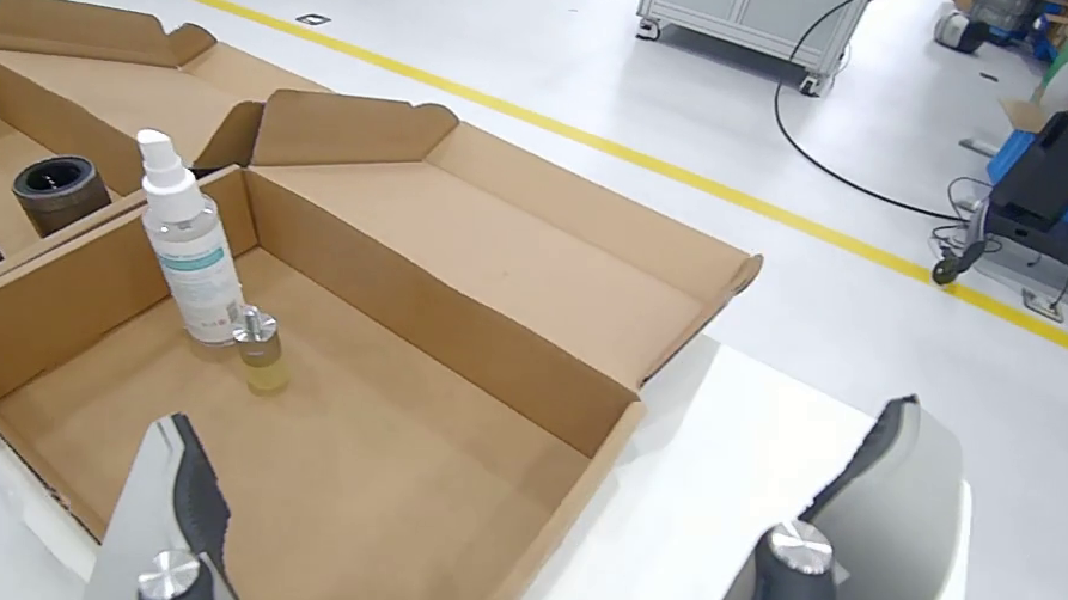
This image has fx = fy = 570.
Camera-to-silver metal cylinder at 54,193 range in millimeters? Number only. 356
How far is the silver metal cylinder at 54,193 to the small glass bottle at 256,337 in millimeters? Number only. 175
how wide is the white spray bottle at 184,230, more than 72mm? No
